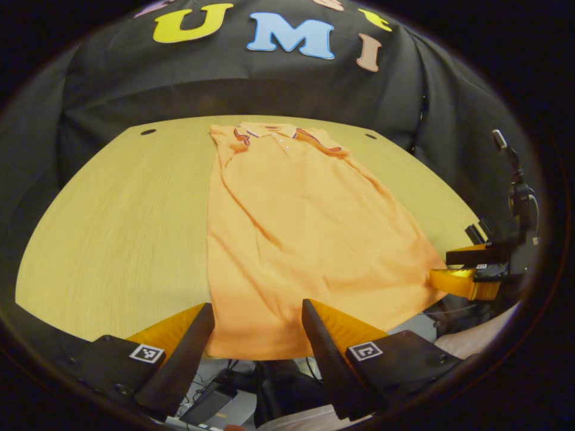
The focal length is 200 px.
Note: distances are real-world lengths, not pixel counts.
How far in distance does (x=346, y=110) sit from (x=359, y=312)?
36.89 inches

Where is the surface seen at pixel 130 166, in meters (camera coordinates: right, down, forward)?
(-0.347, -0.132, 0.313)

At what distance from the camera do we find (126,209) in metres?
0.224

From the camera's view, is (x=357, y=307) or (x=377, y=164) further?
(x=377, y=164)

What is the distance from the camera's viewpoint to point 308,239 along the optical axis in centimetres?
24.3

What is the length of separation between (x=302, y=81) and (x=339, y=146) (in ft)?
1.582

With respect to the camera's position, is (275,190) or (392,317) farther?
(275,190)

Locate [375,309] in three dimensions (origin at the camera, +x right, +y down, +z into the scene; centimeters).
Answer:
(10.9, 12.1, 18.3)

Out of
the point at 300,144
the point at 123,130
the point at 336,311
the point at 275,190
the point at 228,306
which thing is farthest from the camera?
the point at 123,130

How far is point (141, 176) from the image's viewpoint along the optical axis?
29.3 cm

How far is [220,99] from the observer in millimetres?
623

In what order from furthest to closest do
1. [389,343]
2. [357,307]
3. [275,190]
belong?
[275,190] → [357,307] → [389,343]

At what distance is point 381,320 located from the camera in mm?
171

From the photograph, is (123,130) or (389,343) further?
(123,130)

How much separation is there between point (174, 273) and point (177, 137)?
476 millimetres

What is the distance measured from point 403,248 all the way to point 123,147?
755mm

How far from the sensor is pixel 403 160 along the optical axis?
1.952ft

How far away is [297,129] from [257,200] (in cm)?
35.2

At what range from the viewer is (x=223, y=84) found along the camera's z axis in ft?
1.894

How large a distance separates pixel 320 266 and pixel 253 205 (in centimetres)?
13.5

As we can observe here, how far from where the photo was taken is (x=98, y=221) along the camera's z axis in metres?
0.192

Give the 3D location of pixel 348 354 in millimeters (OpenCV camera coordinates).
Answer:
(33, 74, 65)

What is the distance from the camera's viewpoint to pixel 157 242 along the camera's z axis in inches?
7.75
